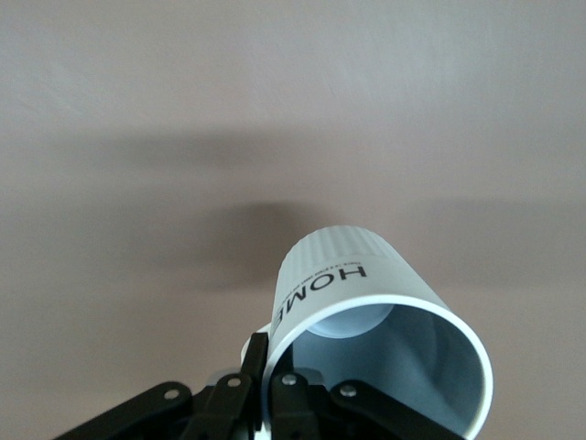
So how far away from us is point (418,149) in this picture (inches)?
11.9 inches
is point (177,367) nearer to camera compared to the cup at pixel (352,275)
No
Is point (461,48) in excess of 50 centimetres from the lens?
No
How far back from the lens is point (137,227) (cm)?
33.7 centimetres
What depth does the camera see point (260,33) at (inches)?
10.9 inches
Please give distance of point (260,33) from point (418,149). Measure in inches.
6.3 inches
